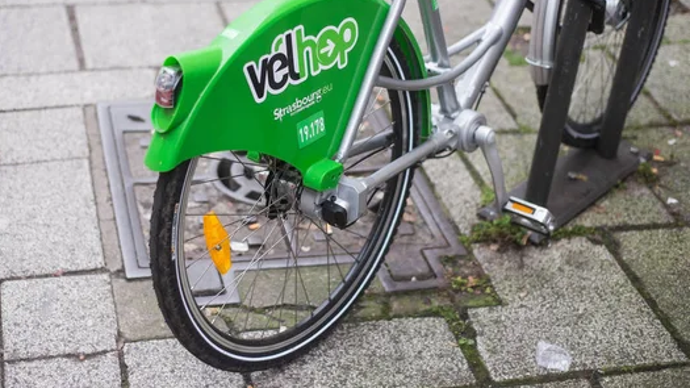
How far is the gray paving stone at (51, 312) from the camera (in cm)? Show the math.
Opposite edges: (1, 316), (115, 316)
Real span ≈ 34.8 cm
Span in pixels = 115 − 1 = 114 px
Focal length ≈ 960 px
Depth = focal length × real span / span in pixels = 960 × 34.8 / 114 = 293.1 cm
